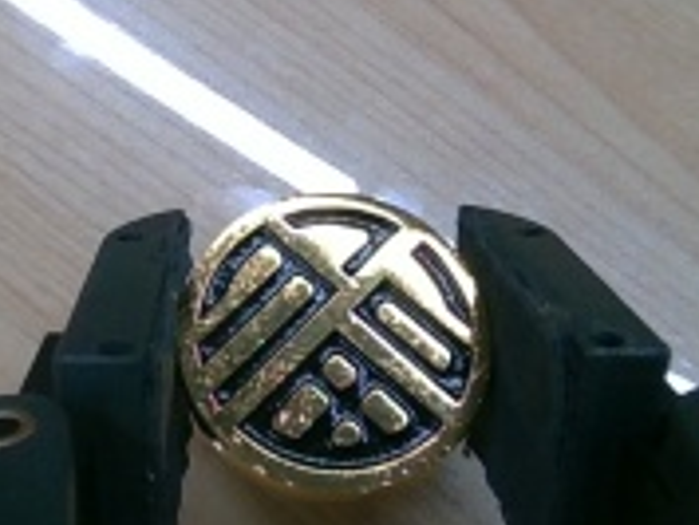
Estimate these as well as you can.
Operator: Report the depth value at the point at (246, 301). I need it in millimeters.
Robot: About 92 millimeters
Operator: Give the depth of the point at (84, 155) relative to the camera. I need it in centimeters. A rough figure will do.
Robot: About 13 centimeters
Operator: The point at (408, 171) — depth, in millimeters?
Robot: About 139 millimeters
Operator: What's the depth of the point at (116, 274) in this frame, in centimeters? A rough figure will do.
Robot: About 9 centimeters
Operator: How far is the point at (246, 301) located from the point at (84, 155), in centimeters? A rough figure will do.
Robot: About 6 centimeters
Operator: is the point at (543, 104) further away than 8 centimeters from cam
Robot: Yes
